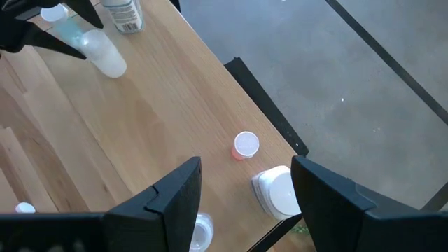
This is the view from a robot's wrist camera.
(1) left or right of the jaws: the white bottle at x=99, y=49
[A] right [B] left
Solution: [B]
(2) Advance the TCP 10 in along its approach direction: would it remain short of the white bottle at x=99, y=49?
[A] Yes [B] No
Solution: [B]
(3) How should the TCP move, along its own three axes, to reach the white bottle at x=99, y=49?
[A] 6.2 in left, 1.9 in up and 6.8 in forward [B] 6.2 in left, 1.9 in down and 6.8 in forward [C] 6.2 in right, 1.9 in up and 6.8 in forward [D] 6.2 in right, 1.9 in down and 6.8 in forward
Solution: [A]
